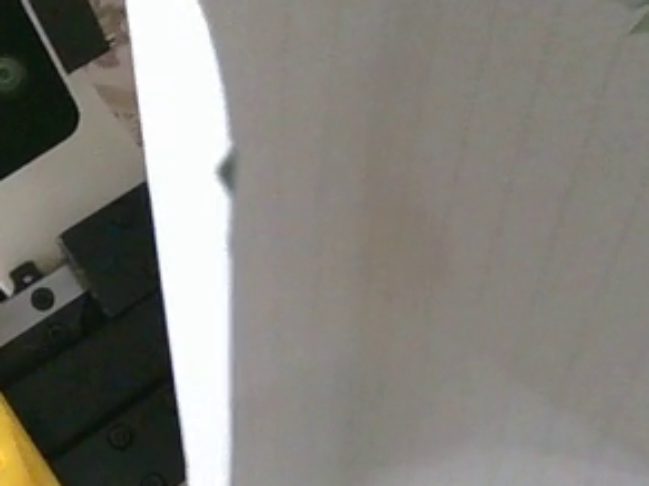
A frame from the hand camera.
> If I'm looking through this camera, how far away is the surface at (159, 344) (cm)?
Roughly 21 cm.
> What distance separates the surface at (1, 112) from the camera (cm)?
Roughly 20 cm.
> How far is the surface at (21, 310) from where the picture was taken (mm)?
Roughly 207 mm.
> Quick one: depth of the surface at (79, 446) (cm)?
Roughly 20 cm.
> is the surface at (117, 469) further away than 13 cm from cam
Yes.
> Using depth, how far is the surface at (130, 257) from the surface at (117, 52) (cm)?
Roughly 49 cm.
